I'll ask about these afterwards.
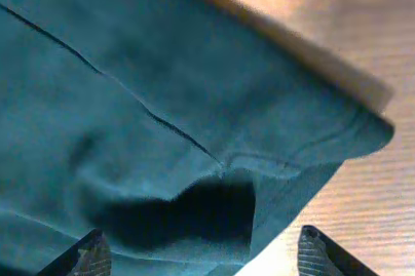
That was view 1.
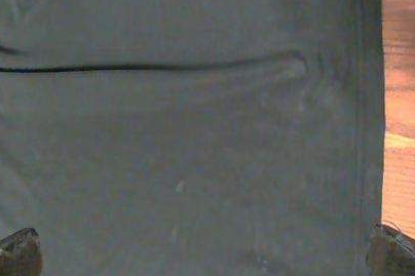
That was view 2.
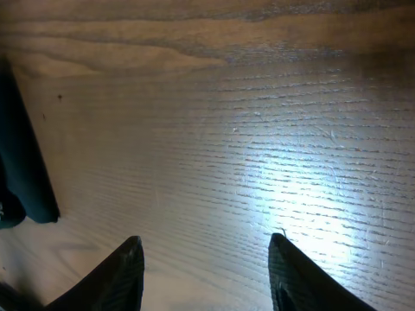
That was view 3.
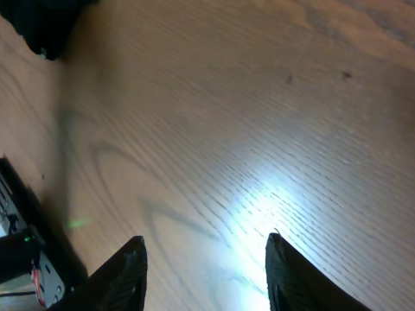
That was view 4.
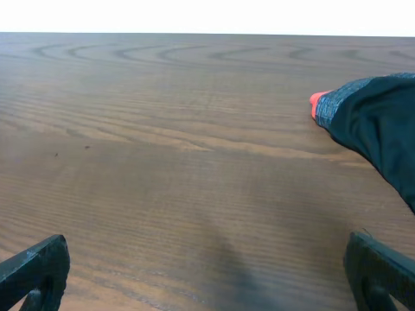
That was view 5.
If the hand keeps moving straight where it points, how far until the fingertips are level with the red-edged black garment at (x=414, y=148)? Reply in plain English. The red-edged black garment at (x=414, y=148): 17.6 centimetres.
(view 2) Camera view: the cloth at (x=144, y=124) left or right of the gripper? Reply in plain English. The cloth at (x=144, y=124)? left.
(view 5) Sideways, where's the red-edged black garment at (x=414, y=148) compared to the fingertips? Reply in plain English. Close to 20.2 centimetres right.
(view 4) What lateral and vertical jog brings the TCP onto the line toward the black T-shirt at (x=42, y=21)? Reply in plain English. 19.5 centimetres left and 7.8 centimetres up, roughly.
